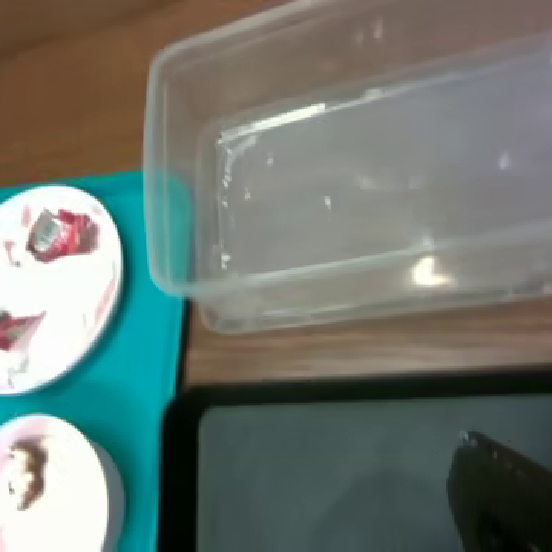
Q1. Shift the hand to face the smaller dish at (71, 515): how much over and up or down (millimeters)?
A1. left 95 mm; down 220 mm

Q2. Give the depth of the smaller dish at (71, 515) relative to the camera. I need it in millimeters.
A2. approximately 339 mm

